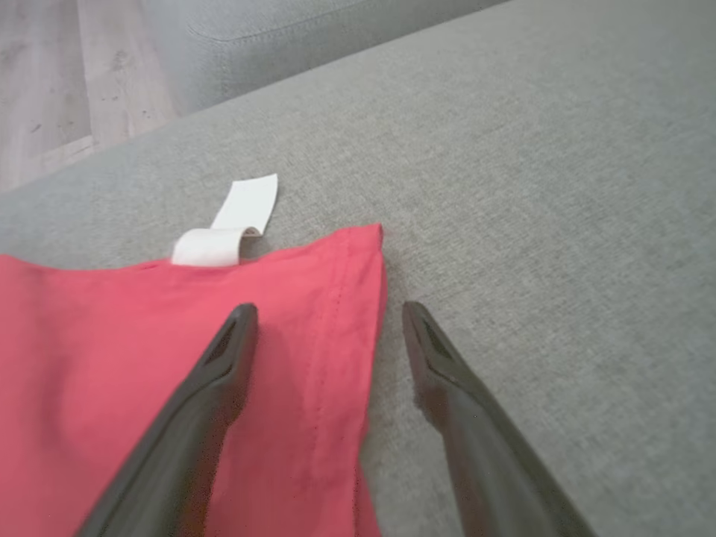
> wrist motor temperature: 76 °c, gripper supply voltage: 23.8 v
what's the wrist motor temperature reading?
76 °c
> How far off is the red cloth at (x=36, y=359) from whoever took this picture?
~9.6 cm
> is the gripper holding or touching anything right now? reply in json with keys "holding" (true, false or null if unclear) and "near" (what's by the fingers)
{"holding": false, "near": "red cloth"}
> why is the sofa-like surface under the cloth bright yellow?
it's not yellow, it's grey
> What's the distance to the spot at pixel (x=201, y=359) from the camera position?
~7.9 cm
> The spot at pixel (x=480, y=250) or the spot at pixel (x=532, y=392): which one is farther away from the camera?
the spot at pixel (x=480, y=250)
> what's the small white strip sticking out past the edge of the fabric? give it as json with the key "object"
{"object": "fabric tag"}
